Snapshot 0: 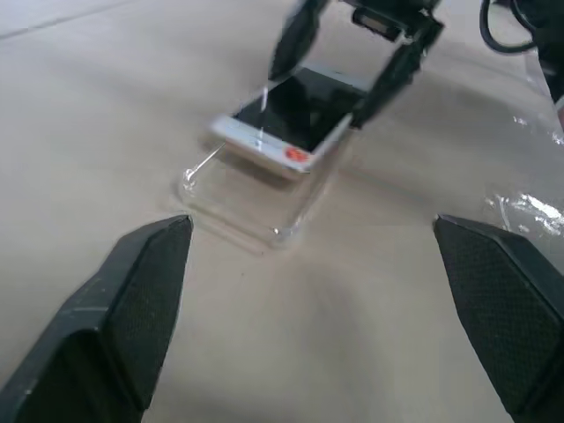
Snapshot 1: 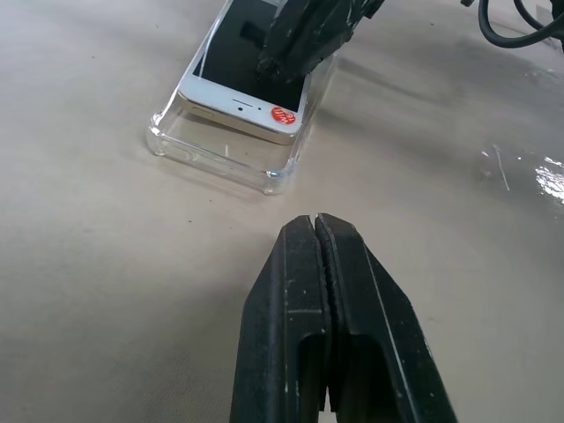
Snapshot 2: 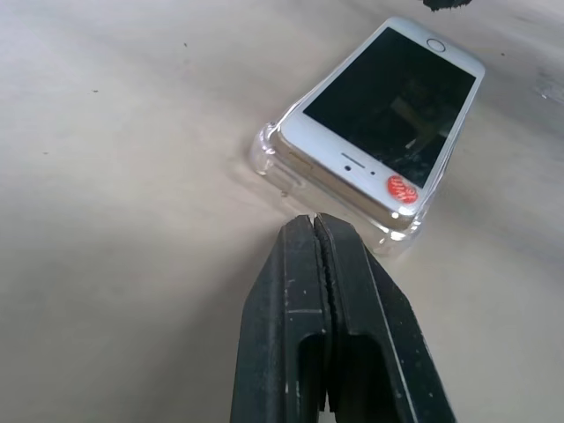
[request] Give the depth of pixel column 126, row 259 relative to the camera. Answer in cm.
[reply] 8.4 cm
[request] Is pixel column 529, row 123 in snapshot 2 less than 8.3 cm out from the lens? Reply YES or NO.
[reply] NO
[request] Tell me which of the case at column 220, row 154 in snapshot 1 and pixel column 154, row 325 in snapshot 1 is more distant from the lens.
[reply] the case at column 220, row 154 in snapshot 1
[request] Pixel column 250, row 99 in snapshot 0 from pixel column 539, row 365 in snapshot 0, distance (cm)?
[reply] 18.5 cm
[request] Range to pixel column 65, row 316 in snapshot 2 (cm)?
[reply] 7.4 cm
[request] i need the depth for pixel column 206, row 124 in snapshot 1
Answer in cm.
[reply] 14.6 cm
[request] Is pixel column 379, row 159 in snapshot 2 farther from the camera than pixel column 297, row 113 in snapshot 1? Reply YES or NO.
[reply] NO
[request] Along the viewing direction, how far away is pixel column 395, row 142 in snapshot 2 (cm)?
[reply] 12.9 cm
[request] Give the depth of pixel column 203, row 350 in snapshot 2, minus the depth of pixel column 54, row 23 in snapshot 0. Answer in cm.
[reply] -17.7 cm
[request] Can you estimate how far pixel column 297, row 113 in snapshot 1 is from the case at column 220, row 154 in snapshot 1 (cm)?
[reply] 3.9 cm
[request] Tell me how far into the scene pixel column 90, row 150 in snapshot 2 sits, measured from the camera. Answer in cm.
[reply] 10.0 cm
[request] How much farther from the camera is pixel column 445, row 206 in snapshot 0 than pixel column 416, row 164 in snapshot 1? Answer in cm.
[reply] 2.5 cm
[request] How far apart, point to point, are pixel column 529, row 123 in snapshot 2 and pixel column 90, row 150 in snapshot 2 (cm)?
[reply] 20.9 cm
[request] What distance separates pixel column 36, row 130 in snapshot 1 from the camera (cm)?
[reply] 12.6 cm
